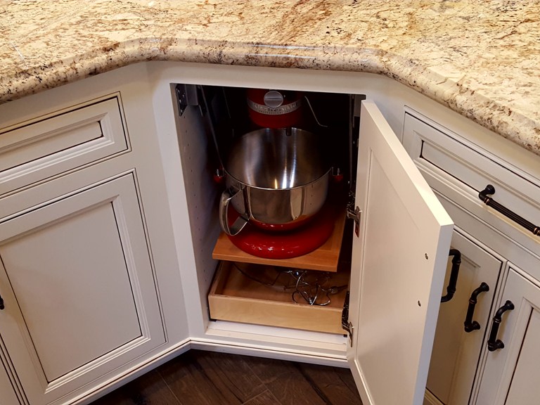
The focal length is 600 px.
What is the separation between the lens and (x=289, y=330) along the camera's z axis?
1478mm

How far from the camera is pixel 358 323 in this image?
1.28 m

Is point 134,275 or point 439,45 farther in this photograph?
point 134,275

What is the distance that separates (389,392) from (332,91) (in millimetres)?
554

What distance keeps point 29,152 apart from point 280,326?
730mm

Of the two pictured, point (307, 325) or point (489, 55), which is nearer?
point (489, 55)

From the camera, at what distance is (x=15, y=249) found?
1108 millimetres

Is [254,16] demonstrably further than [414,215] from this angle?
Yes

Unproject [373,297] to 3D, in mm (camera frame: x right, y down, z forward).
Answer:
(192, 176, 1116)

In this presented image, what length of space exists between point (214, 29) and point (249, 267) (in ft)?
2.32

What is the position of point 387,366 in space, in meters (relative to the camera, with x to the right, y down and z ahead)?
(0.21, 0.30, 1.08)

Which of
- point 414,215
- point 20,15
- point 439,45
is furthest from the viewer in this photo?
point 20,15

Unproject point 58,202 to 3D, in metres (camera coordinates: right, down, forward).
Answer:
(-0.38, 0.00, 1.10)

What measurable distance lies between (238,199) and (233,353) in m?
0.43

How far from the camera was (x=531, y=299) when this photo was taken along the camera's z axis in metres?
0.91

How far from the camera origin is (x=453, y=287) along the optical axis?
3.28 ft

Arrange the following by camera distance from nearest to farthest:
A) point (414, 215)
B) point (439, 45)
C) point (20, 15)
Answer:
point (414, 215) < point (439, 45) < point (20, 15)

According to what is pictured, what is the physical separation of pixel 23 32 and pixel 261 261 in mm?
694

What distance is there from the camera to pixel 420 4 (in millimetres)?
1152

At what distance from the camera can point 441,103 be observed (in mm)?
897

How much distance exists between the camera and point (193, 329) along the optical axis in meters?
1.48

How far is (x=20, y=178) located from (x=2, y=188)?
32mm

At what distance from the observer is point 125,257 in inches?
49.6
